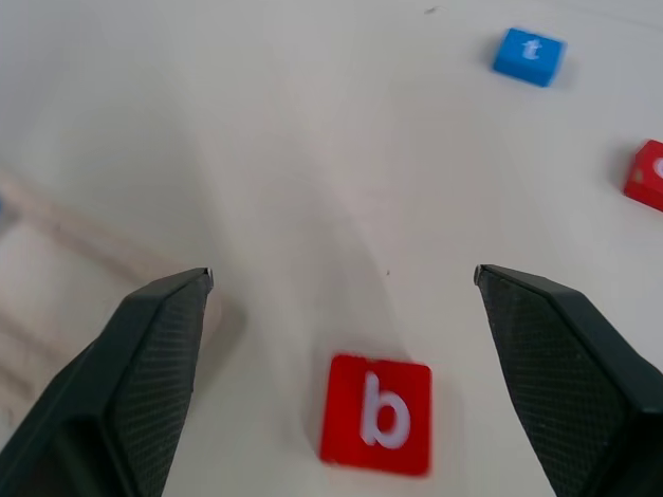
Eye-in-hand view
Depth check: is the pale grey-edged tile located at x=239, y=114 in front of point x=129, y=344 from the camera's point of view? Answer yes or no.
No pale grey-edged tile in view.
How far into the scene is point x=129, y=350, counting from the camera? Answer in inches. Number only.
2.5
Find a loose red tile and give the pixel.
x=379, y=412
